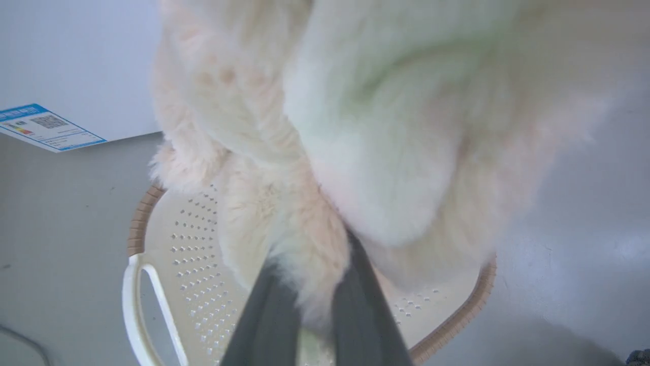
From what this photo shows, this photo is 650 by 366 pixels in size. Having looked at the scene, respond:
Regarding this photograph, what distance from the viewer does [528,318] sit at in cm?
36.3

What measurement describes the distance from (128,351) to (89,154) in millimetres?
304

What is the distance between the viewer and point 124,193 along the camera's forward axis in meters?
0.378

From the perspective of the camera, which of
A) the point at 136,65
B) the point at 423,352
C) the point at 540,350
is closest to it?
the point at 423,352

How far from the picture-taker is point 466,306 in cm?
22.3

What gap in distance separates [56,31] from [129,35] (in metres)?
0.054

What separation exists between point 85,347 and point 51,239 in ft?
0.546

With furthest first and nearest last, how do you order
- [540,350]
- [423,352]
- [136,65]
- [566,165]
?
1. [566,165]
2. [540,350]
3. [136,65]
4. [423,352]

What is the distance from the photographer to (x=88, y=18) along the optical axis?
190 millimetres

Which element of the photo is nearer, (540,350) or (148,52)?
(148,52)

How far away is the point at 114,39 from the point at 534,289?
622 millimetres

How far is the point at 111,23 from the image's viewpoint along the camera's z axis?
200 millimetres

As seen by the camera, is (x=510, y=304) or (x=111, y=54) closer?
(x=111, y=54)

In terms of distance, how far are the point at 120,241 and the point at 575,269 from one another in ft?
2.353

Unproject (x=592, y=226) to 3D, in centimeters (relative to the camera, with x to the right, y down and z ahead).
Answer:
(47.3, 8.6, 40.7)

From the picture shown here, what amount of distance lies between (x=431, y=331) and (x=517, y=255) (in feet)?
0.906

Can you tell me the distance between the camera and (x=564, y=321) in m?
0.363

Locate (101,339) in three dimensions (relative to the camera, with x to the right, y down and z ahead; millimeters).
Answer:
(-302, 224, 326)

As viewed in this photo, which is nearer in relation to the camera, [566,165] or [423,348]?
[423,348]

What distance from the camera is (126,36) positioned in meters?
0.214

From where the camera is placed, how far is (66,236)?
14.15 inches

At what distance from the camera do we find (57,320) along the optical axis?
0.330 m

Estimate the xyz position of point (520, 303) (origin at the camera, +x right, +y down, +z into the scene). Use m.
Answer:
(0.307, 0.195, 0.368)
